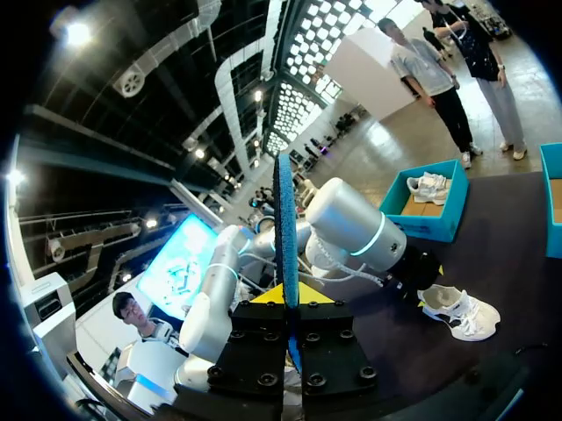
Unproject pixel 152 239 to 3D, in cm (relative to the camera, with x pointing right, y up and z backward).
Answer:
(-566.4, -93.5, -579.9)

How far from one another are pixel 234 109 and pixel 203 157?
2.175 metres

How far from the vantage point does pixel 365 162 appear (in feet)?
13.703

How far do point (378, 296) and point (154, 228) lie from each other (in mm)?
7679

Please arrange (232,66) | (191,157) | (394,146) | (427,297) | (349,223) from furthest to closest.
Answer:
(191,157), (232,66), (394,146), (427,297), (349,223)

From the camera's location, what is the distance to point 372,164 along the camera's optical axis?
3745 millimetres

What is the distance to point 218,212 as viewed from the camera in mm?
7485

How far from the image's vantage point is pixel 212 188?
748.7cm

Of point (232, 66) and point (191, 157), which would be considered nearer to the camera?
point (232, 66)

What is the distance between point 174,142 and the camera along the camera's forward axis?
15.415ft

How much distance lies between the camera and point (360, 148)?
5.104 meters

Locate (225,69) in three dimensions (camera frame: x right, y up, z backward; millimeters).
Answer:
(-1946, 4171, -3776)

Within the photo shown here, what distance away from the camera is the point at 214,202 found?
7543 mm

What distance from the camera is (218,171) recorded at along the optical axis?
24.088 feet

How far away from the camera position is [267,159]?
7.763 m

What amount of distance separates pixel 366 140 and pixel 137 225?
8.234 meters

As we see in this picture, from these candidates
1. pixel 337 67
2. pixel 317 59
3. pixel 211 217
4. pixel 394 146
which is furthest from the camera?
pixel 211 217

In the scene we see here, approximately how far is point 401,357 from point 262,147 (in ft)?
27.187

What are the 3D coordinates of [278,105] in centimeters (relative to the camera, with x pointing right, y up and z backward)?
(-63.4, 477.1, -697.7)

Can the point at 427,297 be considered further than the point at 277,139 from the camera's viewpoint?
No

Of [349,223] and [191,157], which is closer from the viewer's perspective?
[349,223]

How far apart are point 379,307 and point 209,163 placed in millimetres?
7770

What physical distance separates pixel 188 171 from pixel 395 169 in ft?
21.922
